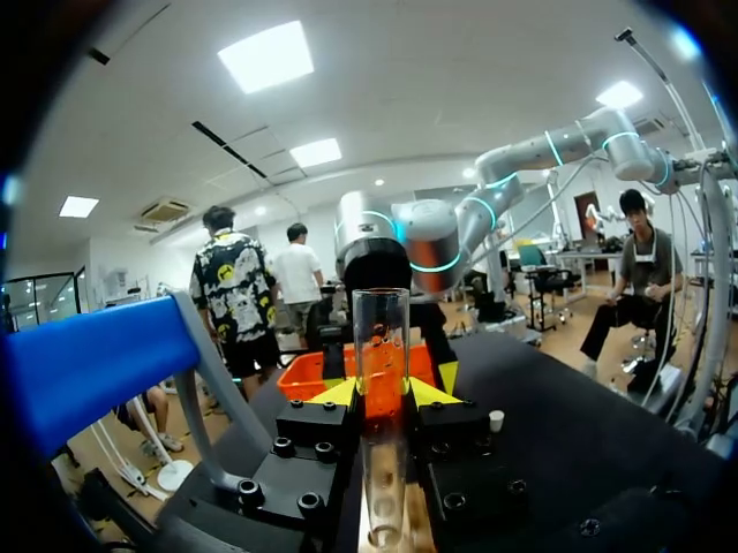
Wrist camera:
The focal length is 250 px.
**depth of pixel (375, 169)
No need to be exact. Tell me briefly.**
Close to 3.6 meters.

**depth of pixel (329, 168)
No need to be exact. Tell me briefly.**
Close to 3.4 meters.

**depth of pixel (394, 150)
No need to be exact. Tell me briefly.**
Close to 3.2 meters.

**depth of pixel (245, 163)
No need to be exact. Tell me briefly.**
Close to 2.4 meters.

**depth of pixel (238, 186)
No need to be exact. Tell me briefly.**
Close to 3.0 meters.

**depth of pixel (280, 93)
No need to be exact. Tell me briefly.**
Close to 1.5 meters.

